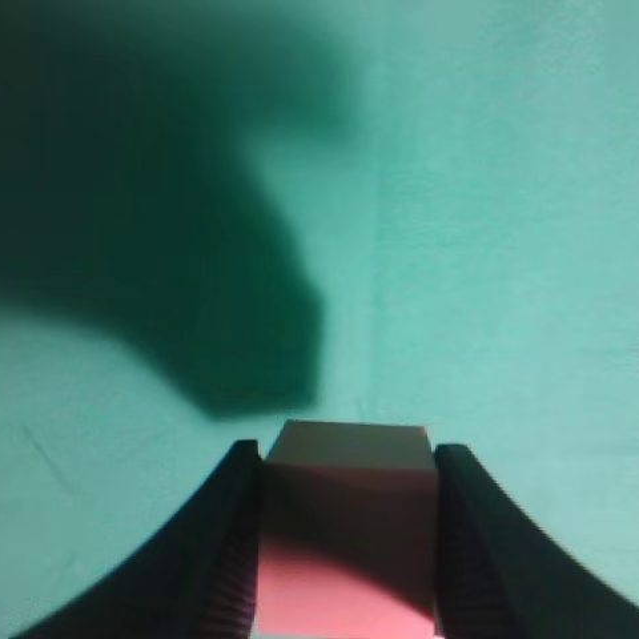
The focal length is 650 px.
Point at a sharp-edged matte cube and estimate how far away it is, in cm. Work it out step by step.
Position in the image: (350, 493)
Edge pixels: (263, 528), (434, 533)
Apparent size = √((434 - 263)² + (533 - 528)²) = 171 px
True size ≈ 2.9 cm
Depth = focal length × true size / apparent size = 650 × 2.9 / 171 = 11.0 cm
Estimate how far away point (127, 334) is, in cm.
16.4
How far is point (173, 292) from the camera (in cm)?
16.5
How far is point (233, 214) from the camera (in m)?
0.165
